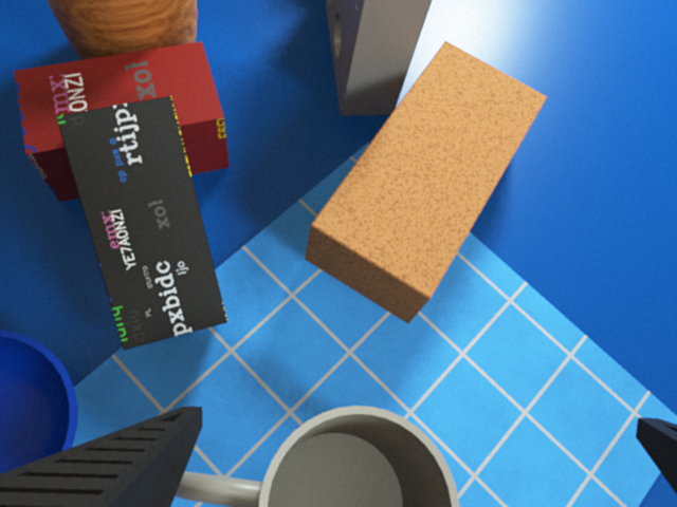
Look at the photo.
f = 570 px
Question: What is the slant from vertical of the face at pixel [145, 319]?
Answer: approximately 59 deg

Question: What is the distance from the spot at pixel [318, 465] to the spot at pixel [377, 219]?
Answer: approximately 126 mm

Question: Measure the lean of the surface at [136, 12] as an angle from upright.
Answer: approximately 0 deg

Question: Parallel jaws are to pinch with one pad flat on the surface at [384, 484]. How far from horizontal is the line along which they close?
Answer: approximately 90 deg

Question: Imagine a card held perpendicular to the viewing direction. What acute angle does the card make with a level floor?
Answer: approximately 23 deg

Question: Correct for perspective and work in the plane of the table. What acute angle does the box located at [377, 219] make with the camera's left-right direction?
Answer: approximately 58 deg

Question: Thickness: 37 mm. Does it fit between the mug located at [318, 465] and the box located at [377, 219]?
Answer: yes

